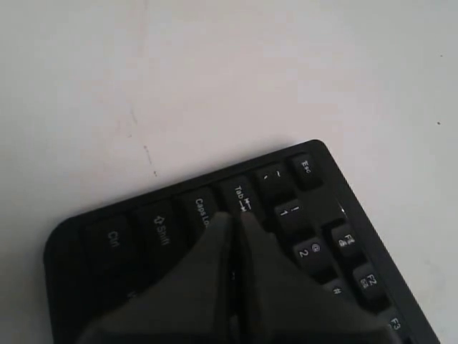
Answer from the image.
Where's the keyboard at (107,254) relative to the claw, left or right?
Left.
